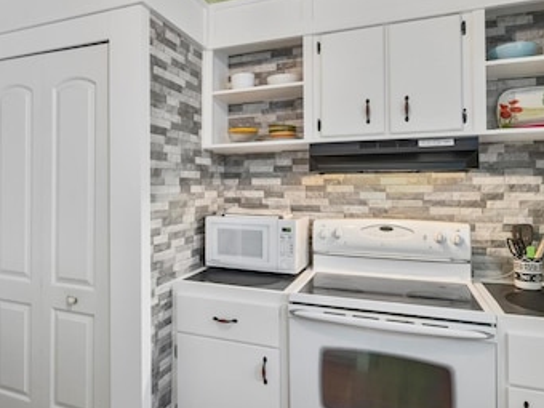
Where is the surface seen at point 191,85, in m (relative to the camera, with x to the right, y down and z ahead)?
(-0.47, -0.66, 2.38)

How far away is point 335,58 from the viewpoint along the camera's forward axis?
90.8 inches

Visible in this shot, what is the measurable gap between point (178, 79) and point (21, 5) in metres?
0.88

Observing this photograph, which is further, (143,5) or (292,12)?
(292,12)

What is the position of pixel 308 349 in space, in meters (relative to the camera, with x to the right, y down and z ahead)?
(0.14, 0.65, 1.99)

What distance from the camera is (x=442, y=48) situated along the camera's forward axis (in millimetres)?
2189

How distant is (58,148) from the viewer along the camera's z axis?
200 centimetres

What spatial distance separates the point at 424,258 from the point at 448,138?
1.99 ft

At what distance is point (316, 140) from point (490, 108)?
0.89 meters

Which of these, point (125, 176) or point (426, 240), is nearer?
point (125, 176)

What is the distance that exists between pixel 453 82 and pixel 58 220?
201 centimetres

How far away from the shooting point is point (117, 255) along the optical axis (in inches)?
74.7

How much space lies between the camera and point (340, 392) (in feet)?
6.43

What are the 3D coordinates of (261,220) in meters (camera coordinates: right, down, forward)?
(-0.07, 0.09, 2.36)

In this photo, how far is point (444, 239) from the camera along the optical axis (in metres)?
2.32

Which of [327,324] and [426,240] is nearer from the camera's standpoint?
[327,324]

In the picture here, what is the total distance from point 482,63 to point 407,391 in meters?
1.49

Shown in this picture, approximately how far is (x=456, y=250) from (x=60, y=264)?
6.48ft

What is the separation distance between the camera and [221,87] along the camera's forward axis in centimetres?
268

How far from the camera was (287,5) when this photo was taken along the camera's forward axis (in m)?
2.36

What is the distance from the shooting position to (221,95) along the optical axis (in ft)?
8.29
